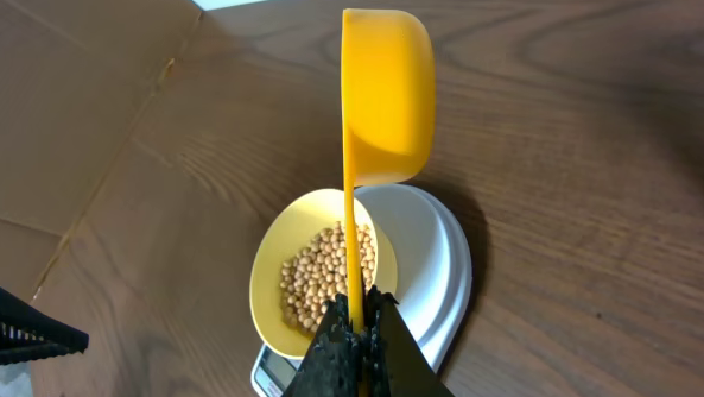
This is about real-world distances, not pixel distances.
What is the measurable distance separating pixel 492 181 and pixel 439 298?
108 mm

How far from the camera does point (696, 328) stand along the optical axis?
8.06 inches

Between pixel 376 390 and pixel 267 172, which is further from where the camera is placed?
pixel 267 172

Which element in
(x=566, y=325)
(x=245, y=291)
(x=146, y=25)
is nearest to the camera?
(x=566, y=325)

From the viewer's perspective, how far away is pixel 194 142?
0.649 meters

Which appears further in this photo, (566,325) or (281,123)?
(281,123)

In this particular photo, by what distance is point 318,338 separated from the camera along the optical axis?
0.266 ft

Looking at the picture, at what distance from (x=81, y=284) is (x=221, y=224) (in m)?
0.394

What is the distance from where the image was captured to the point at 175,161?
66.4 centimetres

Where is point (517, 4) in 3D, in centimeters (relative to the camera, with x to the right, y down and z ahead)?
(15.4, -18.1, 35.5)

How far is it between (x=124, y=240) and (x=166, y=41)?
1.549 feet

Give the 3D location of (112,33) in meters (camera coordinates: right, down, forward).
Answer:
(-0.501, -0.344, 0.793)

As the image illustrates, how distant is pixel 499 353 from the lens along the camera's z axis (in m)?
0.256

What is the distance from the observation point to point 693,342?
0.203m

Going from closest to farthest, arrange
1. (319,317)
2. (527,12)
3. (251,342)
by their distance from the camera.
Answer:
(319,317) → (527,12) → (251,342)

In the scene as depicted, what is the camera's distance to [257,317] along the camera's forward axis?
28.5 cm

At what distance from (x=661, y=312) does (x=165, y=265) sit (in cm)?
55.4

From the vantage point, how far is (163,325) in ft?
1.633

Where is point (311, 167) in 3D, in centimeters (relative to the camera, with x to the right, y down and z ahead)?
(-4.6, -3.6, 44.2)

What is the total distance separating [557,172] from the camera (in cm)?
27.7

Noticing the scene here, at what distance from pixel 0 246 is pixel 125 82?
421 millimetres

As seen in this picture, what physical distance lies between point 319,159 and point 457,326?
0.242 metres
